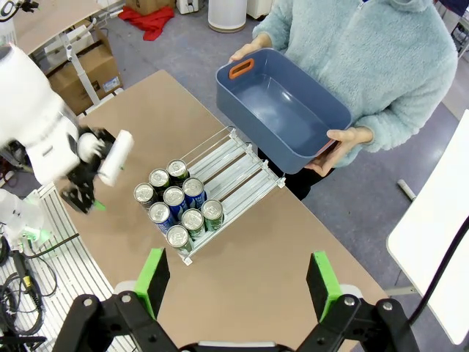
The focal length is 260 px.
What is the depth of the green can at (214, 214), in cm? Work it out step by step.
True size: about 4.5 cm
Edge pixels: (204, 216), (222, 213)
Apparent size = sqrt((222 - 204)^2 + (216 - 213)^2) = 18 px
Depth = focal length * true size / apparent size = 260 * 4.5 / 18 = 65.0 cm
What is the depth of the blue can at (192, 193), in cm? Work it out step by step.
True size: about 4.8 cm
Edge pixels: (184, 196), (203, 190)
Apparent size = sqrt((203 - 184)^2 + (196 - 190)^2) = 20 px
Depth = focal length * true size / apparent size = 260 * 4.8 / 20 = 62.4 cm
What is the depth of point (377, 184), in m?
1.851
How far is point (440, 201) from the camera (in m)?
0.827
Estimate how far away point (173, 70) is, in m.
2.136
